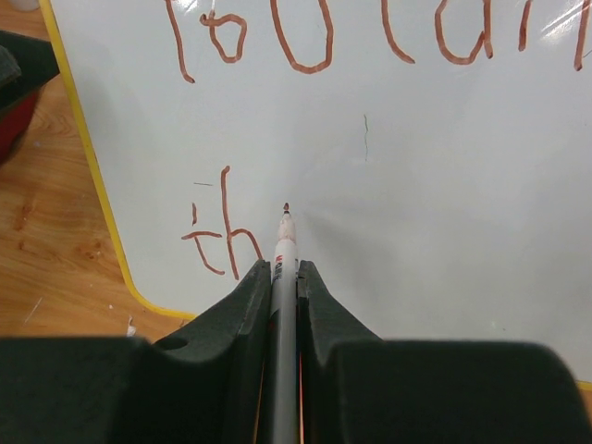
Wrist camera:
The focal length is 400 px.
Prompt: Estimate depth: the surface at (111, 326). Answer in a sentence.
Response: The z-distance from the camera to the surface at (111, 326) is 313 millimetres.

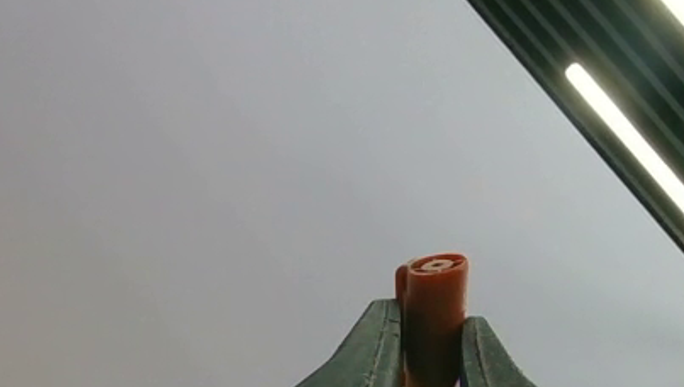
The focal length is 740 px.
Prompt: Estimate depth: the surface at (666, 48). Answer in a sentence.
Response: The z-distance from the camera to the surface at (666, 48) is 2243 millimetres.

